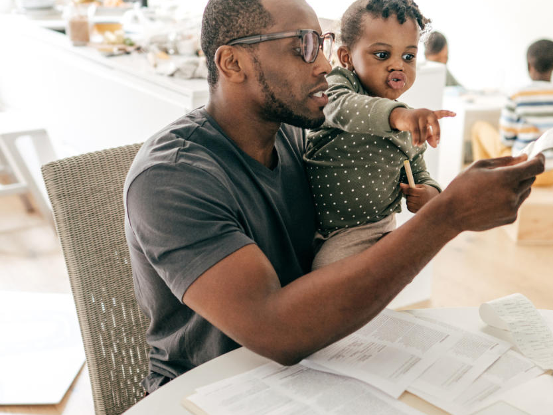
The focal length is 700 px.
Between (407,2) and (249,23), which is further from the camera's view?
(407,2)

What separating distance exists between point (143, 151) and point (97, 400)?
1.78 ft

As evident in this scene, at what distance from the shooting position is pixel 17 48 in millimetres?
3821

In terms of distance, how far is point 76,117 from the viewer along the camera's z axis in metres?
3.27

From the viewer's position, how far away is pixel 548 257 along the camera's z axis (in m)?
3.26

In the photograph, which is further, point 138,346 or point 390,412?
point 138,346

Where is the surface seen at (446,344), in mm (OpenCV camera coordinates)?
(272, 219, 1115)

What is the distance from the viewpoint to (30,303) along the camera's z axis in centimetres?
285

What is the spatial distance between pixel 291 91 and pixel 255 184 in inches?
6.7

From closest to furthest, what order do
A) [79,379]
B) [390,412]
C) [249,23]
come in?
[390,412]
[249,23]
[79,379]

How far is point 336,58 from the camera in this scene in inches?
60.6

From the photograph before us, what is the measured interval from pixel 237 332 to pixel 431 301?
1921mm

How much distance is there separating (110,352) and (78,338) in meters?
1.26

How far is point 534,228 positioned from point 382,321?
8.00ft

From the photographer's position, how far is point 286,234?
4.09 feet

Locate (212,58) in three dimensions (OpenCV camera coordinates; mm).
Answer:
(-111, -261, 1239)

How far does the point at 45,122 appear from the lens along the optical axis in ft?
12.1

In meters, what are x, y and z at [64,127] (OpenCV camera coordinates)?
(-1.02, -0.39, 3.45)

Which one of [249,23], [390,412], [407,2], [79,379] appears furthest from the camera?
[79,379]

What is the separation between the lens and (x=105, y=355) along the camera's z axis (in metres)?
1.40

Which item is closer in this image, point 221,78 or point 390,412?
point 390,412

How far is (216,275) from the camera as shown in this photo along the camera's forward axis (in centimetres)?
100

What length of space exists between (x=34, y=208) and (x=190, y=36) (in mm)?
1576
